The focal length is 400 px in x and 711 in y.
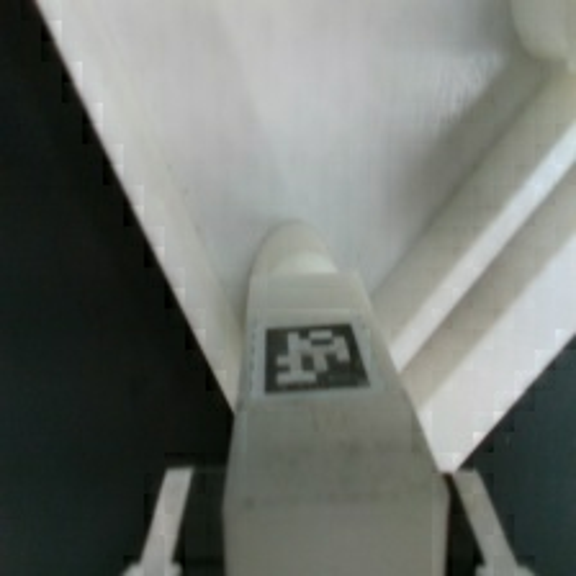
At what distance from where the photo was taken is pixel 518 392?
0.484 feet

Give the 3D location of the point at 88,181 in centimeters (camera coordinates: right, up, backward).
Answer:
(-7.0, 2.0, -14.0)

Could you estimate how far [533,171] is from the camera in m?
0.14

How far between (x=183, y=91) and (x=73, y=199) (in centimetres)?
4.3

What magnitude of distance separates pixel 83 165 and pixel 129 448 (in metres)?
0.06

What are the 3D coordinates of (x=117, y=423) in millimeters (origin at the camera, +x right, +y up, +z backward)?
(-67, -30, -156)

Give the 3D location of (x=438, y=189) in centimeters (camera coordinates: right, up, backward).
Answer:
(5.7, 2.1, -15.9)

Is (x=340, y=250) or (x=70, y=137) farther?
(x=340, y=250)

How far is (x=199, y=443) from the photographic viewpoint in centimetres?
16.4

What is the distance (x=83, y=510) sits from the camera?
16.0 centimetres

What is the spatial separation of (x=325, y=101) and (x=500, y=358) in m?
0.08

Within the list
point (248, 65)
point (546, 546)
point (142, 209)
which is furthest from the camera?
point (546, 546)

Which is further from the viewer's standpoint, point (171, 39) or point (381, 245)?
point (381, 245)

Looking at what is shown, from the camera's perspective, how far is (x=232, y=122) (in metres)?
0.14

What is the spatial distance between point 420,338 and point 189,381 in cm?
8.7

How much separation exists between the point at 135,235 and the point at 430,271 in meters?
0.11

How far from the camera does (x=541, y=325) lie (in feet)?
0.48

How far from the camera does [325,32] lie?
143 mm

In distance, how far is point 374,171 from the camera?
0.15m

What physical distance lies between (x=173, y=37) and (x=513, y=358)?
0.13m

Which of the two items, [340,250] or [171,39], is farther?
[340,250]

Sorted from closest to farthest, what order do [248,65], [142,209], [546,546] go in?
[142,209]
[248,65]
[546,546]

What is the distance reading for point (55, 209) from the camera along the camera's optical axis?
14.0 centimetres
